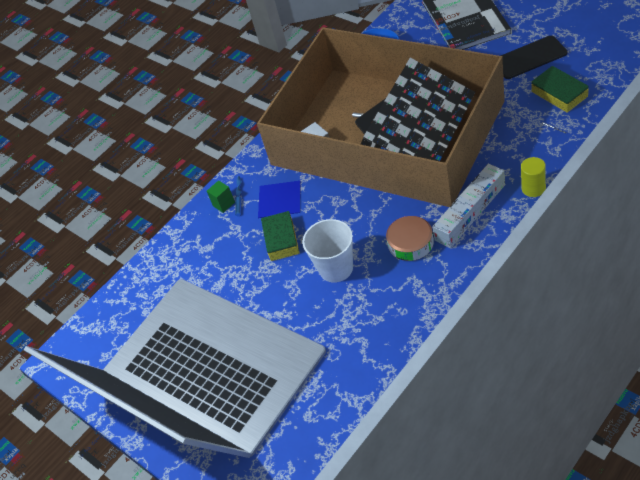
checking depth order, pixel (x=138, y=424) or the tile seen at (x=279, y=198) nearer the camera?
pixel (x=138, y=424)
checking depth order, the block seen at (x=220, y=196) or pixel (x=259, y=401) nearer the camera?
pixel (x=259, y=401)
checking depth order, pixel (x=192, y=410) or pixel (x=418, y=93) nearer the camera?
pixel (x=192, y=410)
depth of the cylinder seen at (x=533, y=177)
[metres]
1.69 meters
